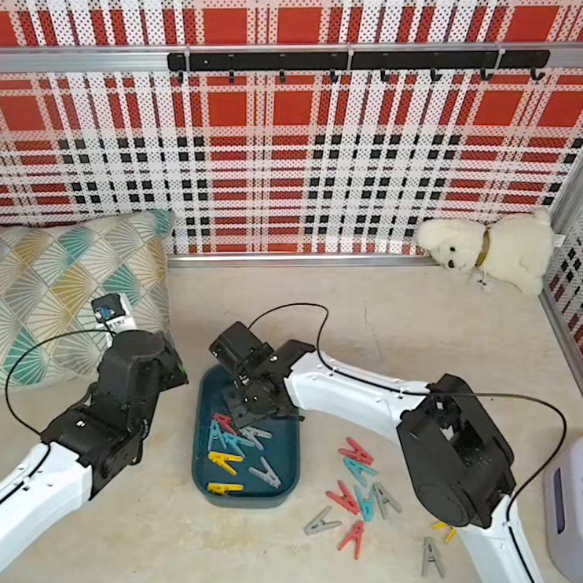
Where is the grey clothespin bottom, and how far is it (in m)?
(429, 552), 0.848 m
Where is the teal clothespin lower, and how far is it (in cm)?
(368, 507), 89.7 cm
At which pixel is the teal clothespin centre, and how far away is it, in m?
(358, 471), 0.930 m
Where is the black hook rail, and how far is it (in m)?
(331, 63), 0.910 m
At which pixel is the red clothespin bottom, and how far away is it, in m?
(357, 533), 0.864 m
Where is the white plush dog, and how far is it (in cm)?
(517, 253), 115.9 cm
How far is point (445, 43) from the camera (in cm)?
92.4
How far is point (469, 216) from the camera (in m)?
1.215
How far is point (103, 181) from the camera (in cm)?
114.1
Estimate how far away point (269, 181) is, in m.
1.155
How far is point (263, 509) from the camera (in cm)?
90.2
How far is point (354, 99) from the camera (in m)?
1.010
